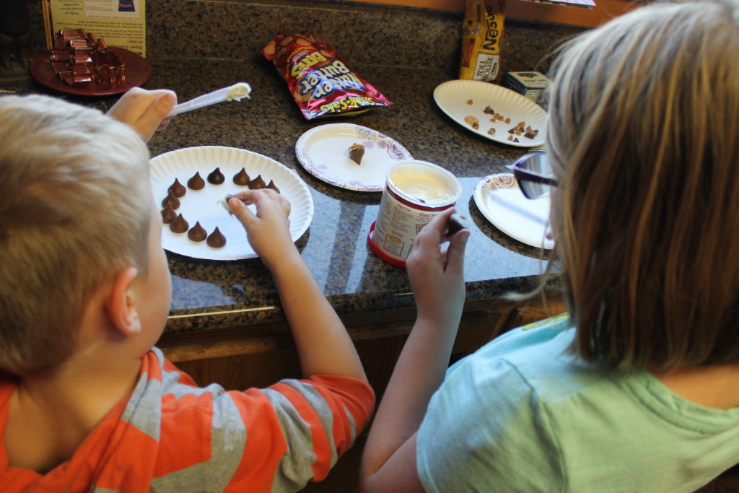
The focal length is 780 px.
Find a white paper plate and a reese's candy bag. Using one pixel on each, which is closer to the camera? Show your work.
White paper plate: at (213, 193), depth ≈ 105.1 cm
Reese's candy bag: at (320, 79), depth ≈ 125.2 cm
Comparison: 105.1 < 125.2
Answer: white paper plate
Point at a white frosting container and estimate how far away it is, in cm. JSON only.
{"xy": [410, 207], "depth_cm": 94.2}
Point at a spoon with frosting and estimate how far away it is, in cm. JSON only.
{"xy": [213, 98], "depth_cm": 87.7}
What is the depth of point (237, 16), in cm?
130.1
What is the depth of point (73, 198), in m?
0.690
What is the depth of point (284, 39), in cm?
132.4
